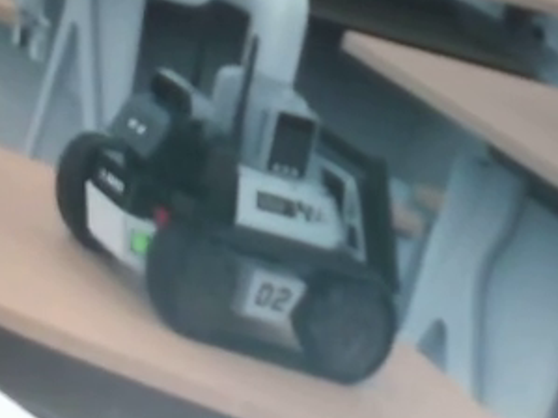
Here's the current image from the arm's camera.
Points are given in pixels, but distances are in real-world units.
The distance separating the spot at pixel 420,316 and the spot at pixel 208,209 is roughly four centimetres.
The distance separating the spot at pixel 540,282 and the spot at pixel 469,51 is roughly three centimetres.
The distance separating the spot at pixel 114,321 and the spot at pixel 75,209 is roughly two centimetres.
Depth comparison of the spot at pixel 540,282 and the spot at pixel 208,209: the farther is the spot at pixel 208,209.
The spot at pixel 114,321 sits eighteen centimetres from the camera.
